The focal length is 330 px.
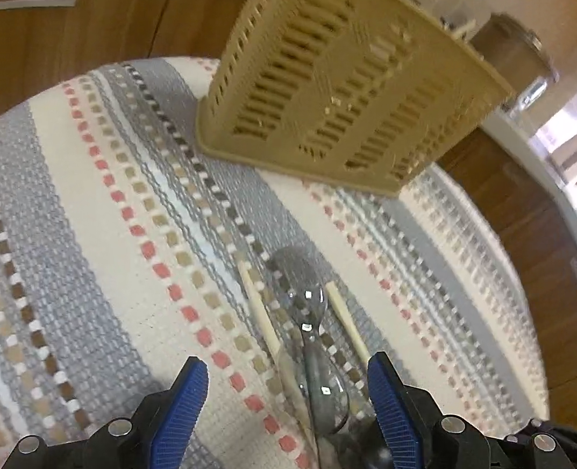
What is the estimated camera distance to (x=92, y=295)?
12.9 cm

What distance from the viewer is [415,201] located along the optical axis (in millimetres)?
303

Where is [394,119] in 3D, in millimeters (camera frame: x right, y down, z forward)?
(70, -78, 203)

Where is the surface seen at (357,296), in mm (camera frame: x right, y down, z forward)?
(44, 39, 203)

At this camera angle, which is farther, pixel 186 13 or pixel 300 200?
pixel 186 13

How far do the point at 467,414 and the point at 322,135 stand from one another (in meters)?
0.226

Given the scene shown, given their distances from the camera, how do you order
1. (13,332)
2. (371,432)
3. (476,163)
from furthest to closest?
1. (476,163)
2. (371,432)
3. (13,332)

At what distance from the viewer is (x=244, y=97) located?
179 mm

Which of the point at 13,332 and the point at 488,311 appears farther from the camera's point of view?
the point at 488,311

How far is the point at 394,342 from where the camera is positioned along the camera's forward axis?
197 mm

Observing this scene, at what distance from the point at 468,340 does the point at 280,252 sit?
17.7 cm

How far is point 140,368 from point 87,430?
0.037 metres

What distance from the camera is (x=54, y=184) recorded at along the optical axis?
147 millimetres

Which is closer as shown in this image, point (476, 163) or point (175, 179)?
point (175, 179)

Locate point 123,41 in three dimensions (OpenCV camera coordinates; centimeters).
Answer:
(-19.2, -23.7, 31.1)

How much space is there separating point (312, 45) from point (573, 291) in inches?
38.55

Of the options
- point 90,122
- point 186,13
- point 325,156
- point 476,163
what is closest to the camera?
point 90,122

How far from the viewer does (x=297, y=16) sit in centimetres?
13.7

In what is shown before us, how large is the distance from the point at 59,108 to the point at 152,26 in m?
0.207

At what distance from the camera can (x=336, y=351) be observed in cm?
17.3

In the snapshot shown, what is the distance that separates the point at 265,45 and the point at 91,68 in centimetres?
31.4

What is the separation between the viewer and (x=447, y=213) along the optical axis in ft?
1.076

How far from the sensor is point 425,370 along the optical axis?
0.197 metres
